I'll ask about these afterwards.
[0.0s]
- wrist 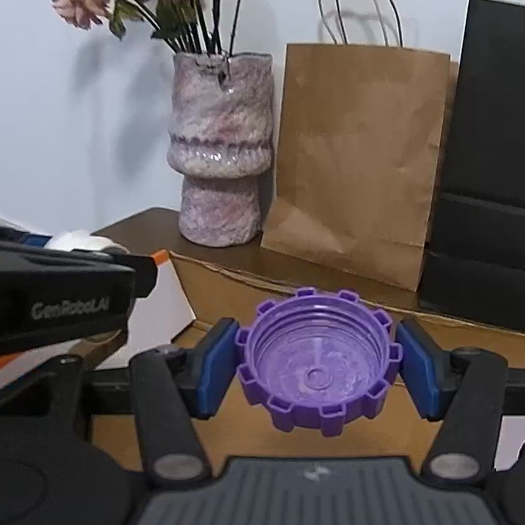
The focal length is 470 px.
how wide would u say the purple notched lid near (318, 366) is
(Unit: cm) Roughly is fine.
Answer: I'd say 5 cm.
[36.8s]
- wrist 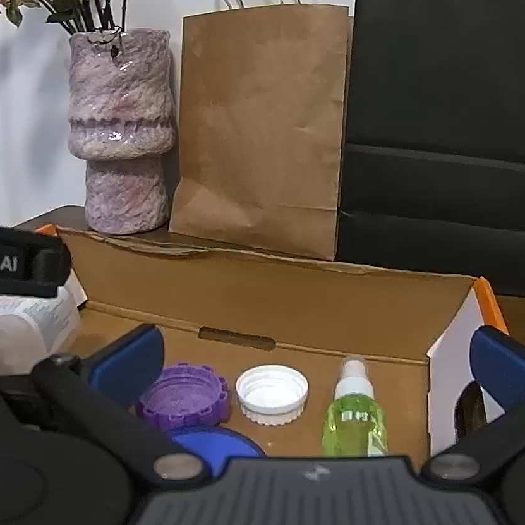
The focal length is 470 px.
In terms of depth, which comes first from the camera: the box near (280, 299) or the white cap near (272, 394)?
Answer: The white cap, it seems.
